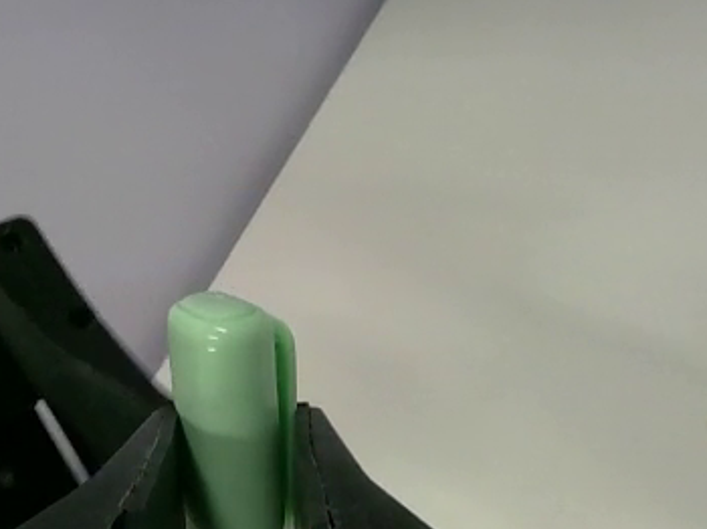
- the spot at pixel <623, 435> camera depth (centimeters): 36.0
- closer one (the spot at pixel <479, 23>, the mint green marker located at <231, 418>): mint green marker located at <231, 418>
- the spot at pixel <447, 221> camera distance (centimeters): 52.3
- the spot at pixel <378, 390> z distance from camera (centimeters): 48.2
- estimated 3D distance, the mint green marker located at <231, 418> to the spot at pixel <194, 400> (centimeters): 0.7
